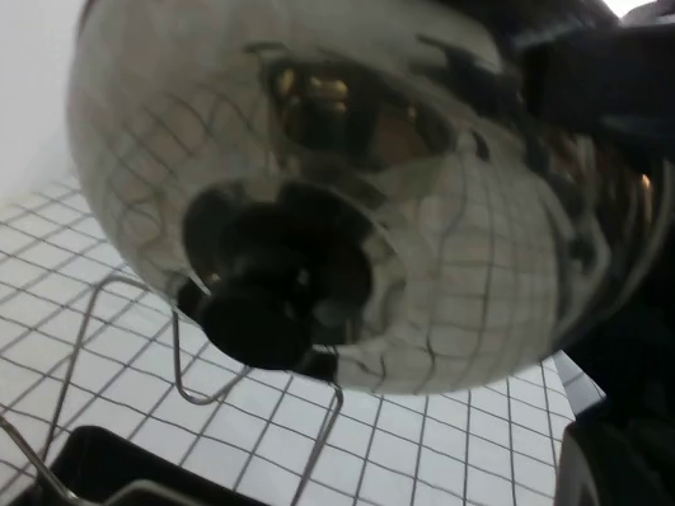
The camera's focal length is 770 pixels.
Prompt: How far is the spot at (10, 374) from me, looking through this camera?
(a) 1107 mm (b) 358 mm (c) 629 mm (d) 203 mm
Response: (c) 629 mm

Prompt: Distance of the spot at (551, 467) from the lens?
(a) 2022 mm (b) 1031 mm (c) 736 mm (d) 1444 mm
Response: (c) 736 mm

Prompt: Report the point-to-point distance between the spot at (98, 411) and the spot at (671, 446).
(a) 576 mm (b) 328 mm
Response: (a) 576 mm

Prompt: Which is further off, the spot at (98, 411) or the spot at (659, 455)?
(a) the spot at (98, 411) (b) the spot at (659, 455)
Response: (a) the spot at (98, 411)

